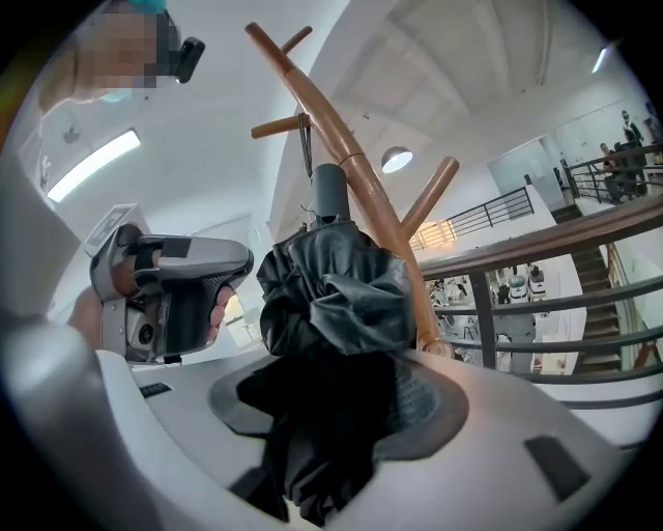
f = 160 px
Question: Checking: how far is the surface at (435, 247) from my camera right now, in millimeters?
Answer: About 5628mm.

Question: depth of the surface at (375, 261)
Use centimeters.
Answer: About 9.4cm.

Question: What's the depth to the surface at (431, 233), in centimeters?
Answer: About 554.0cm.

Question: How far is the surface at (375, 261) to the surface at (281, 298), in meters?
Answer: About 0.060m.

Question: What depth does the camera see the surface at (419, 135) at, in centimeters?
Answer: About 307.4cm.

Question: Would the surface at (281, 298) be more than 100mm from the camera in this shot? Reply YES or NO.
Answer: NO.

